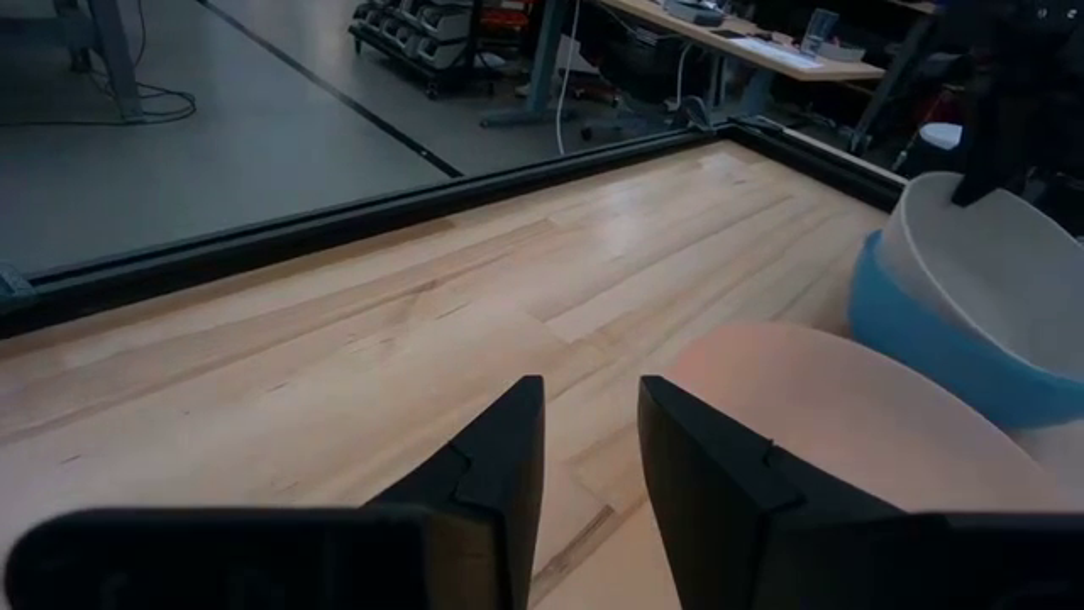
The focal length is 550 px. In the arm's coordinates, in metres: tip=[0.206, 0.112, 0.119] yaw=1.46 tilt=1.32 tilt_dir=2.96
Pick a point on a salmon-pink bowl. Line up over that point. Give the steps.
Salmon-pink bowl: at (832, 422)
Spot straight below the gripper: below the image
Gap right in the image ≈ 0.178 m
Gap up in the image ≈ 0.131 m
Image right, in the arm's axes = (cos(yaw), sin(yaw)) = (cos(1.46), sin(1.46)) = (0.111, 0.994)
Image up, in the arm's axes = (-sin(yaw), cos(yaw)) = (-0.994, 0.111)
Move = gap right * image right + gap up * image up = 0.178 * (0.111, 0.994) + 0.131 * (-0.994, 0.111) = (-0.110, 0.191) m
New position = tip + move = (0.206, 0.112) + (-0.110, 0.191) = (0.096, 0.303) m
Length of the move = sqrt((-0.110)^2 + 0.191^2) = 0.220 m
Lined up before the move (within 0.02 m)? 0.220 >= 0.02, so no
